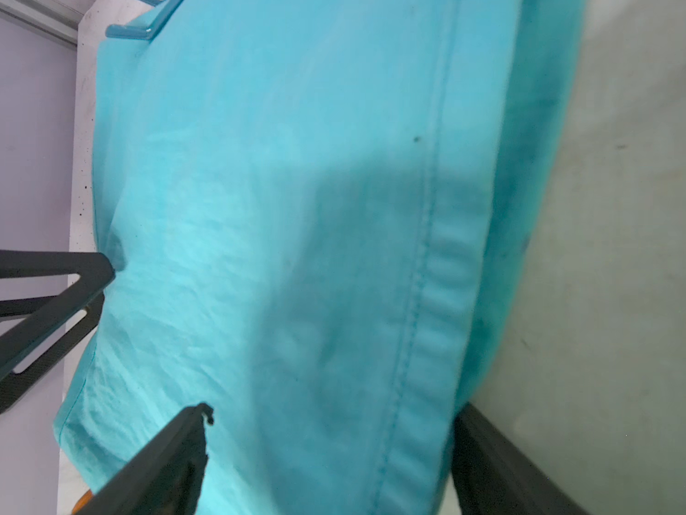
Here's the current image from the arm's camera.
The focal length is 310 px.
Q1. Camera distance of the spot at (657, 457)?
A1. 7.5 centimetres

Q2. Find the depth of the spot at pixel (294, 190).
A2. 10.5 centimetres

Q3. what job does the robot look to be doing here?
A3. handling or folding cloth

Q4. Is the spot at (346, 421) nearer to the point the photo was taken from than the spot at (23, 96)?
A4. Yes

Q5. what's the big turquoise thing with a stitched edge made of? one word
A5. fabric

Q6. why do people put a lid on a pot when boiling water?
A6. to trap heat so it boils faster

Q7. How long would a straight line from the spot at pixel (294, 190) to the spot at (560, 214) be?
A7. 7.7 centimetres

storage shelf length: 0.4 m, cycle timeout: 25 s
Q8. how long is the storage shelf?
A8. The storage shelf is 0.4 m long.

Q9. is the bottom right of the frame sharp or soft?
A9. soft, a bit blurry

